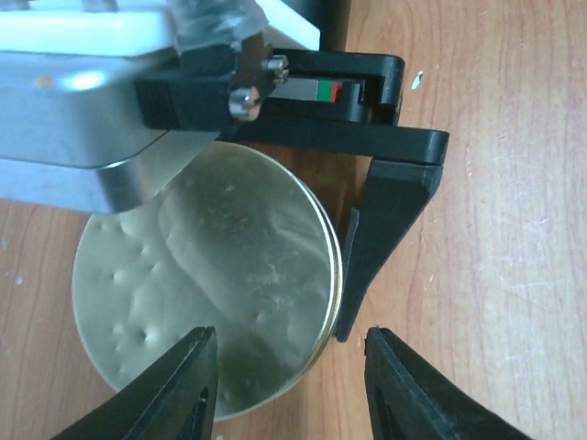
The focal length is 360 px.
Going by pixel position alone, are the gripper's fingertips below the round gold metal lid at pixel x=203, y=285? yes
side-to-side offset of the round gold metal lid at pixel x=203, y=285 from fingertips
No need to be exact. left 3cm
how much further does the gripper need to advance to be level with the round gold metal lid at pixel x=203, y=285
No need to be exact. 2cm
